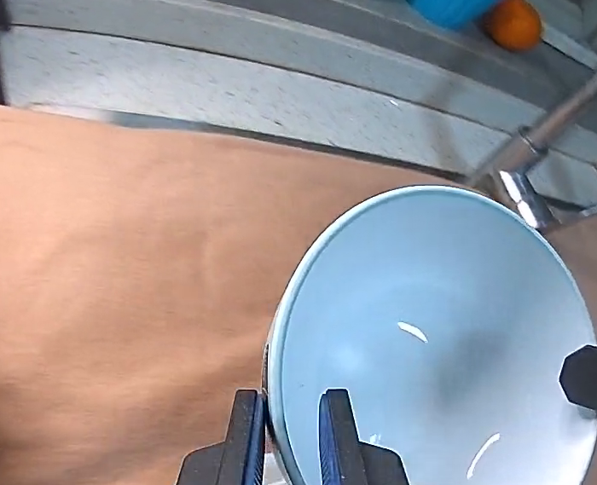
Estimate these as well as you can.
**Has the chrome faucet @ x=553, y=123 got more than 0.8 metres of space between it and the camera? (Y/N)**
N.

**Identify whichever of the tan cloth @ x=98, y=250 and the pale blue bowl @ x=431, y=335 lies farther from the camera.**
Probably the tan cloth.

